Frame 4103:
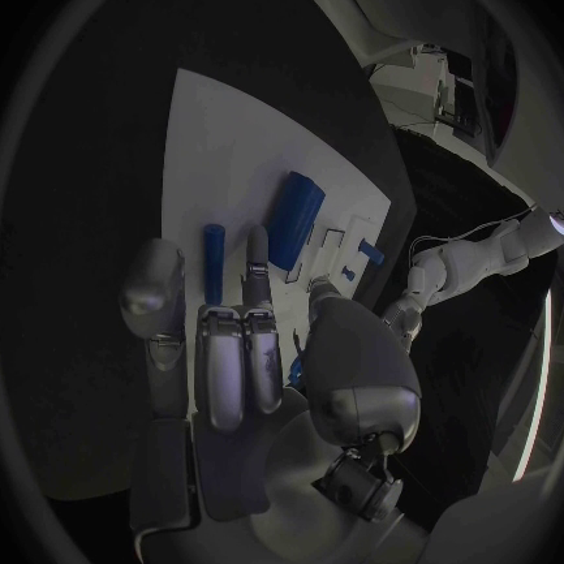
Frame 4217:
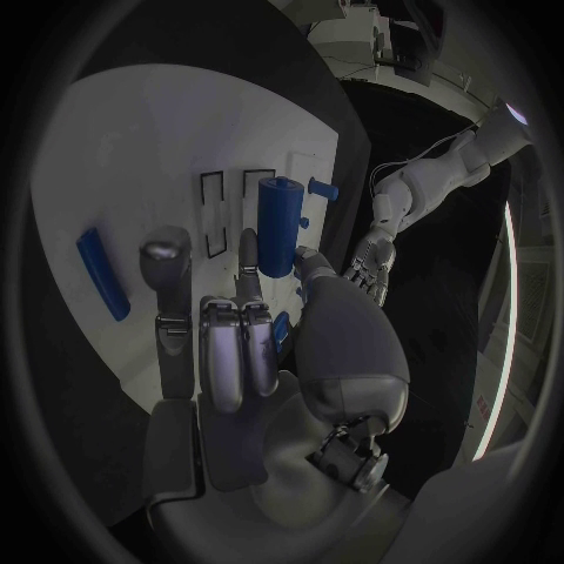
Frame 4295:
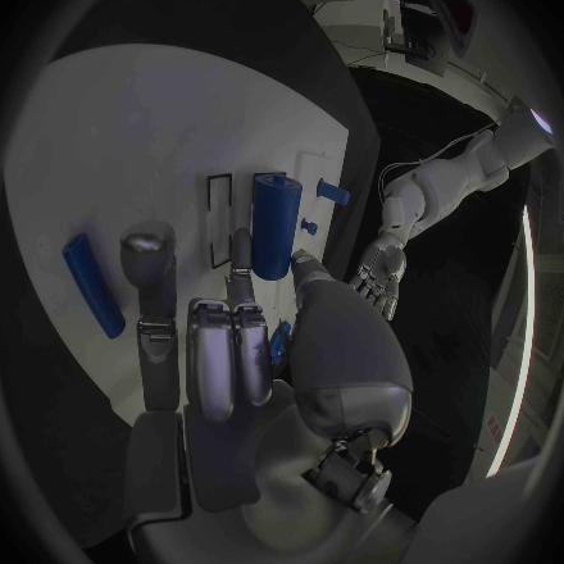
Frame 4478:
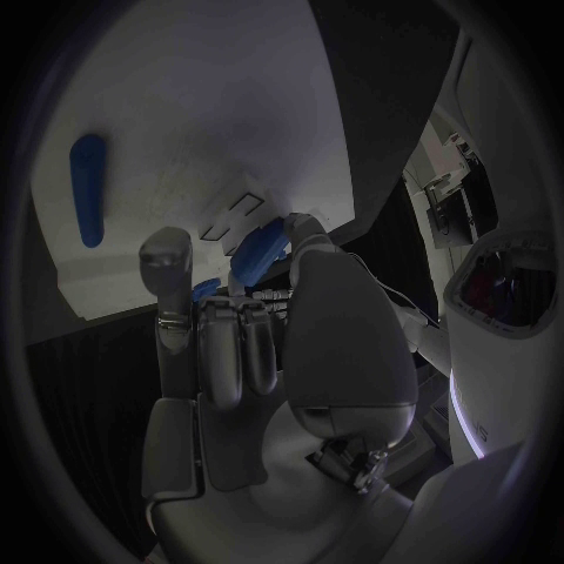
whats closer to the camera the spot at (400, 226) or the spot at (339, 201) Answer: the spot at (339, 201)
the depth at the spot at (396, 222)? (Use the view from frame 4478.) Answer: about 101.5 cm
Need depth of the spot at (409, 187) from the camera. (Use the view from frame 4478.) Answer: about 103.8 cm
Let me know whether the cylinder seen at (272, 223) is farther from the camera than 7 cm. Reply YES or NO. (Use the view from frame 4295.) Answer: YES
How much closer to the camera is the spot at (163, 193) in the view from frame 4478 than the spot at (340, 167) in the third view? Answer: 19.7 cm
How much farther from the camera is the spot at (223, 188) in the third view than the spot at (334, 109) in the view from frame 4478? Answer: 4.1 cm
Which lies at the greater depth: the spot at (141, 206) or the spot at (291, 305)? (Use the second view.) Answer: the spot at (291, 305)
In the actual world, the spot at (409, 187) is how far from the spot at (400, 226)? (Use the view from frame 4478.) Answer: about 39.4 cm
